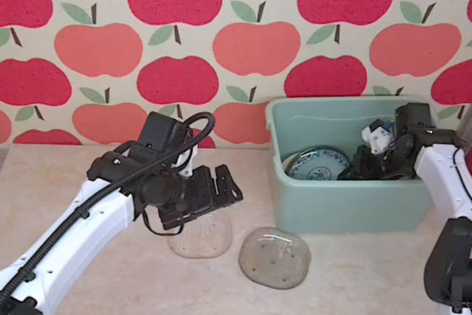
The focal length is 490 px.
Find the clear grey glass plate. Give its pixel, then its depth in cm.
(271, 257), 104.7 cm
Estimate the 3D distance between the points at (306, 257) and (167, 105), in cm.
47.6
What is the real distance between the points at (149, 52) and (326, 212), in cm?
51.9
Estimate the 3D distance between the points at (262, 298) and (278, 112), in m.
0.40
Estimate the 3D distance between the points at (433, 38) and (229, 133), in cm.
49.4
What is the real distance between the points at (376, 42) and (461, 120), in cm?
33.2
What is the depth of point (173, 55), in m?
1.08
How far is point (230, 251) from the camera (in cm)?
104.1
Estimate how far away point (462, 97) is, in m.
1.15
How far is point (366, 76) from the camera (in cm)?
111.9
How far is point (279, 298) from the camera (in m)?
0.98
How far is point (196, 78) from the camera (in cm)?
111.9
